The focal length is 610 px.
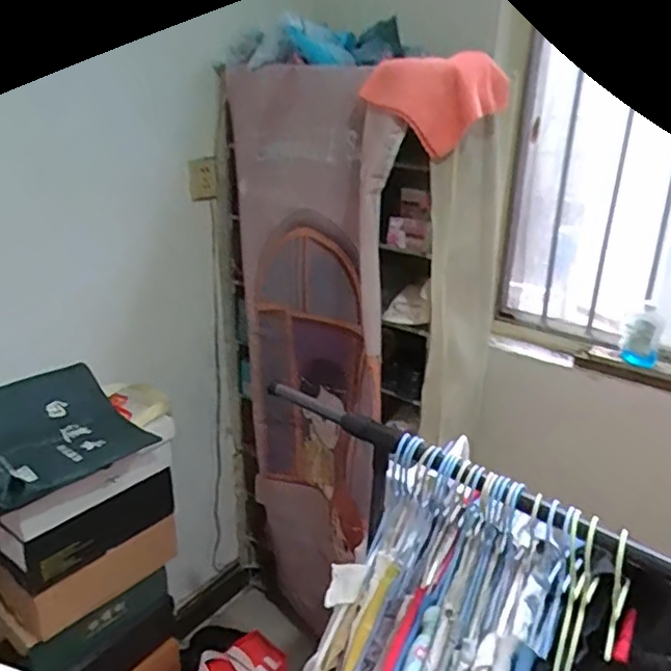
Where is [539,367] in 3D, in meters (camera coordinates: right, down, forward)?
(0.506, 0.078, 1.518)

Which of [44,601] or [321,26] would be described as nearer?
[44,601]

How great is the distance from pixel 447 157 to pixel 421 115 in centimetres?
9.5

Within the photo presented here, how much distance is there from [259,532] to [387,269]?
3.409 ft

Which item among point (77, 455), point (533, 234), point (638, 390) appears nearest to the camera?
point (77, 455)

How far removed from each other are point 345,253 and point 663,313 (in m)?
0.762

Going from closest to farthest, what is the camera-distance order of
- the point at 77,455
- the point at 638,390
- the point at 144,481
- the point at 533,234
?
the point at 77,455 < the point at 144,481 < the point at 638,390 < the point at 533,234

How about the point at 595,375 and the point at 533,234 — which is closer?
the point at 595,375

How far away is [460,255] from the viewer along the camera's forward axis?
130.7 cm

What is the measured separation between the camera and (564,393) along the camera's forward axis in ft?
5.020

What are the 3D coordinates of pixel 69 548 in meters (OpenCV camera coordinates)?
(-0.511, 0.409, 1.175)

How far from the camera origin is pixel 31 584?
1.082m

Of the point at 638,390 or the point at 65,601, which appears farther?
the point at 638,390

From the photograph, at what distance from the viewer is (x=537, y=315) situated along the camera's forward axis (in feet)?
5.456

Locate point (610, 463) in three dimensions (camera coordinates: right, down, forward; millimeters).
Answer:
(707, 330, 1577)

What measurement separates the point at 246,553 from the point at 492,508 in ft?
4.905

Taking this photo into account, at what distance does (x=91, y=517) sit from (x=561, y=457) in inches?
44.76

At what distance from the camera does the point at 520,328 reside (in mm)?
1662

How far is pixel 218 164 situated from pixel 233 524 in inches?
43.54

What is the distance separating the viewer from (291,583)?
6.763ft

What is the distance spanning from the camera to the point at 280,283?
151.9 centimetres

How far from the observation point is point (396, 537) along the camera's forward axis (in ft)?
2.460

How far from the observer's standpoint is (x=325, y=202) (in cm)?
142.3
